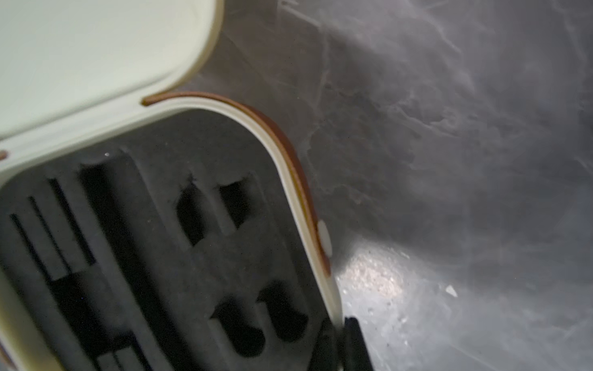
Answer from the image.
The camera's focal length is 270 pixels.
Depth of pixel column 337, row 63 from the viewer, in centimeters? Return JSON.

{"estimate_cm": 11.9}

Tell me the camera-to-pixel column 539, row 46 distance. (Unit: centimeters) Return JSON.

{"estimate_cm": 9.7}

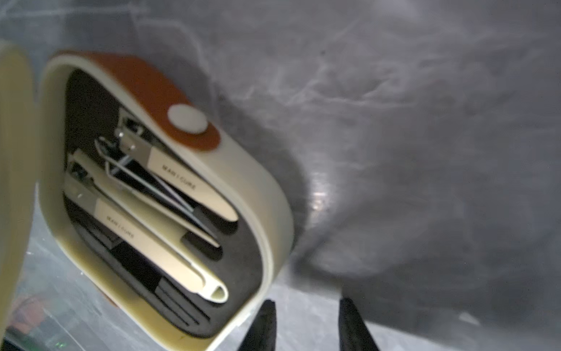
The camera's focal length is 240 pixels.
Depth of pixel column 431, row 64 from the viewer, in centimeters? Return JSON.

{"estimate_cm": 5.9}

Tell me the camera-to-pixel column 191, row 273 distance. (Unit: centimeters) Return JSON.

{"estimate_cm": 9.6}

